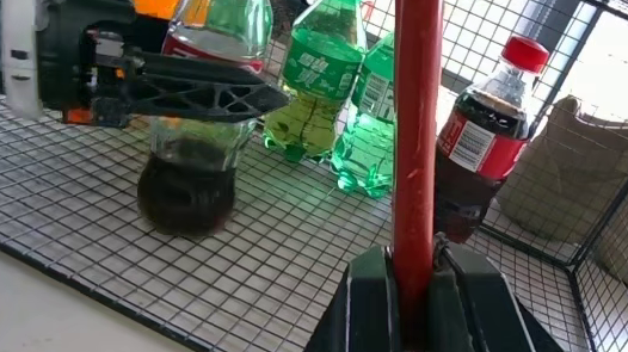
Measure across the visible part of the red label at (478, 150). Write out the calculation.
True size ≈ 2.9 cm
Endpoints: (470, 170), (486, 132)
Size in the image = √((486 - 470)² + (170 - 132)²) = 41 px
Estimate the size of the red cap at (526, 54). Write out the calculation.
True size ≈ 2.8 cm
Endpoints: (506, 44), (544, 63)
Size in the image = √((544 - 506)² + (63 - 44)²) = 42 px
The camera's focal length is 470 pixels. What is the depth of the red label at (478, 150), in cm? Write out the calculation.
Depth = focal length × true size / size in the image = 470 × 2.9 / 41 = 33.2 cm
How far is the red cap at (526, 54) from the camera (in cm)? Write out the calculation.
Depth = focal length × true size / size in the image = 470 × 2.8 / 42 = 31.3 cm
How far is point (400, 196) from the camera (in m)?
0.082
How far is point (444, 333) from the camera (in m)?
0.070
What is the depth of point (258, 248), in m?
0.288
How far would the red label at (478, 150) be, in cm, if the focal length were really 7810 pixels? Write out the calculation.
Depth = focal length × true size / size in the image = 7810 × 2.9 / 41 = 552.4 cm
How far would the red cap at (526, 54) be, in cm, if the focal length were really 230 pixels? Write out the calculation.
Depth = focal length × true size / size in the image = 230 × 2.8 / 42 = 15.3 cm
